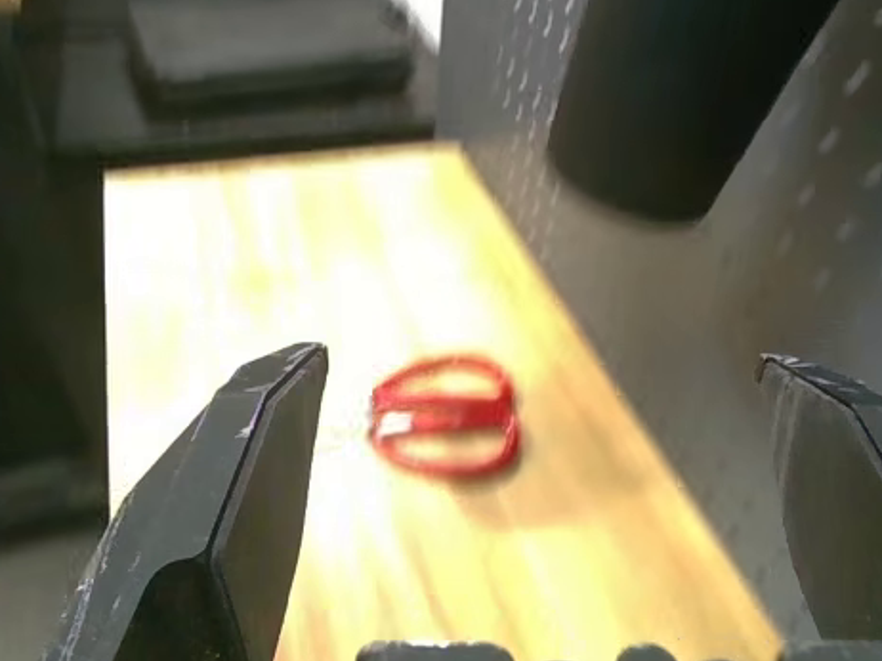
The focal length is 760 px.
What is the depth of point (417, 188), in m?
0.626
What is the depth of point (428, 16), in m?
1.150
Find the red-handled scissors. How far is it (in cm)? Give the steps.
Location: (407, 411)
Opposite edges: (371, 416), (516, 416)
Apparent size = 516 - 371 = 145 px
Actual size ≈ 8.3 cm
Distance = focal length · actual size / apparent size = 760 · 8.3 / 145 = 43.5 cm
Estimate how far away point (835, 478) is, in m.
0.098
